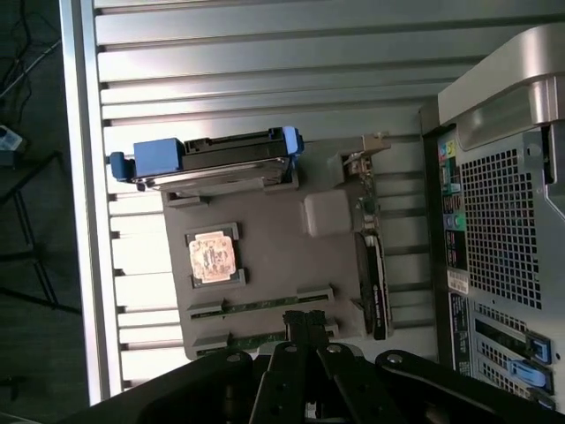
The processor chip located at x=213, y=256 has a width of 43 mm.
